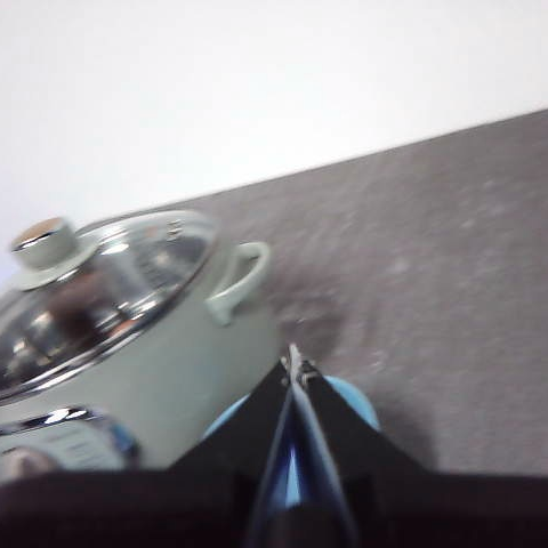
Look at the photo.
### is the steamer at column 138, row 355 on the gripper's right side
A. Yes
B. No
B. No

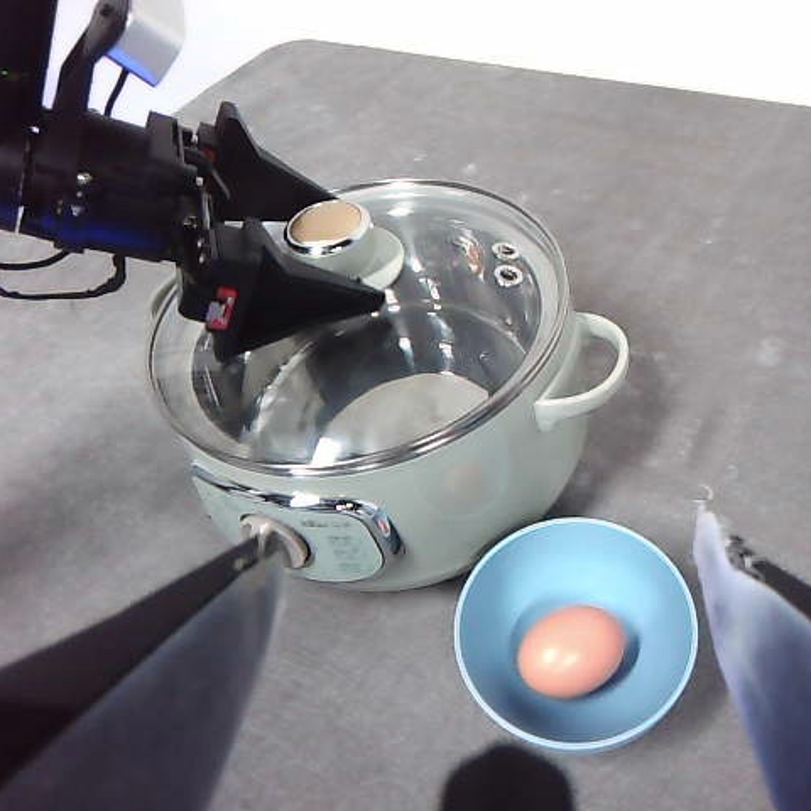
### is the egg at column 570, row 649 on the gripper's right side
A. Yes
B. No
A. Yes

